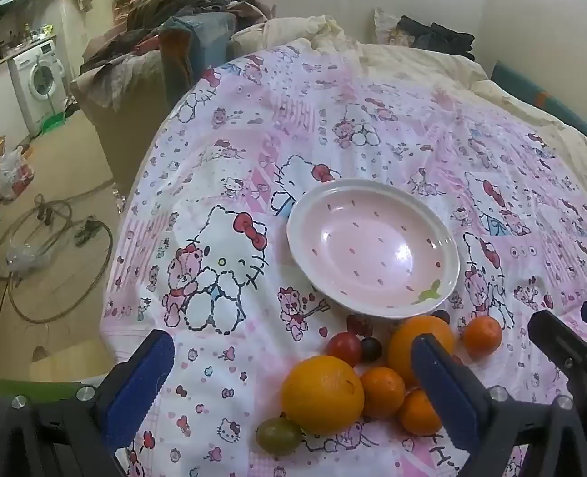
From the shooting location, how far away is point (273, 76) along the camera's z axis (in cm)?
53.5

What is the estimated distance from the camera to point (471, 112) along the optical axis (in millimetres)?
669

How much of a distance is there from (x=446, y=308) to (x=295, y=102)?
0.448 m

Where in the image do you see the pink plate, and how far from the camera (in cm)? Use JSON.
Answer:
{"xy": [373, 253], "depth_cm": 31.2}

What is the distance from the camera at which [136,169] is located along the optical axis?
802mm

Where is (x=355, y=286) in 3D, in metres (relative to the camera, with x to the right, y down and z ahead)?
(0.063, 0.048, 0.277)

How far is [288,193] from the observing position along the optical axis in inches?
13.49

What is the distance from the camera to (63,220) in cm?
92.5

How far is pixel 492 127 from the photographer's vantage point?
0.603 metres

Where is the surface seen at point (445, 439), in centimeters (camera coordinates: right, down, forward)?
(12.8, 16.5, 16.3)

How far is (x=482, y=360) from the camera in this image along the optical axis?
221 mm

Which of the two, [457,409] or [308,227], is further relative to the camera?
[308,227]

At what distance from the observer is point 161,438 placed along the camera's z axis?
0.484 ft

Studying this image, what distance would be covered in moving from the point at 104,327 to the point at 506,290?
49.6 centimetres

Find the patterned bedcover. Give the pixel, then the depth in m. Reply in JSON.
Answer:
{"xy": [244, 167], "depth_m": 0.350}

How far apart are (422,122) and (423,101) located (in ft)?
0.626

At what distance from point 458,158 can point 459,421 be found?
53.5cm

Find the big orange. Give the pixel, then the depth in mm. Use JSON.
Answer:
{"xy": [322, 395], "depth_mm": 160}

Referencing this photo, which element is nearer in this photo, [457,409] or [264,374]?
[457,409]

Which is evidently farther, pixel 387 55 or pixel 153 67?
pixel 387 55
